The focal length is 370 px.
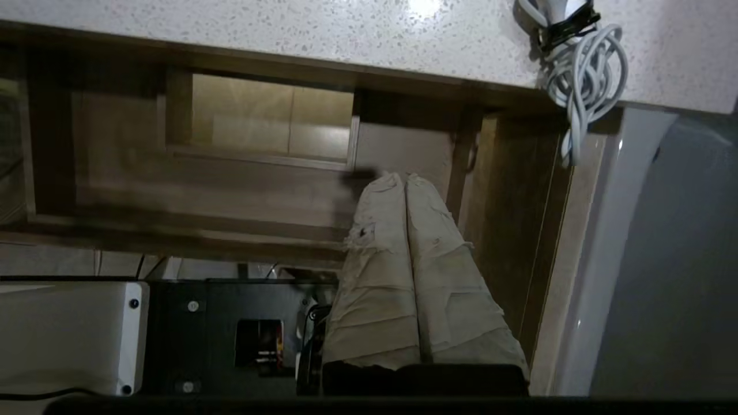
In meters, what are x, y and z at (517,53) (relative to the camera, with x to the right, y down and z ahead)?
(0.144, -0.152, 0.362)

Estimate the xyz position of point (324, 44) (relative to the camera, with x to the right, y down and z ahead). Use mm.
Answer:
(-44, -155, 349)

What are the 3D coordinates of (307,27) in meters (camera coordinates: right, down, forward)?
(-0.059, -0.170, 0.347)

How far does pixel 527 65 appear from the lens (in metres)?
0.364

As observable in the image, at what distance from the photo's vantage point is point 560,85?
366 mm

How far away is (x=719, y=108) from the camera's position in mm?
390

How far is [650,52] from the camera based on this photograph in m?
0.383

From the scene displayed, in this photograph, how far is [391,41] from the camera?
35.3 centimetres

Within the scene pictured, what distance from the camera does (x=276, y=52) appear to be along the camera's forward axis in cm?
34.8

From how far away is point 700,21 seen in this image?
38.2 cm

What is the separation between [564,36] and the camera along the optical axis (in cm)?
34.9

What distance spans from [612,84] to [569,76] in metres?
0.072

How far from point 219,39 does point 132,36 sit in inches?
3.10

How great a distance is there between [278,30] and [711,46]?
443 millimetres

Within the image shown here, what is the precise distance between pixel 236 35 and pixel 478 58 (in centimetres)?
23.0

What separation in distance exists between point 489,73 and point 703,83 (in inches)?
9.28

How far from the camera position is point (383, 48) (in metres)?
0.353

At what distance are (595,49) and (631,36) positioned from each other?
8.0 cm
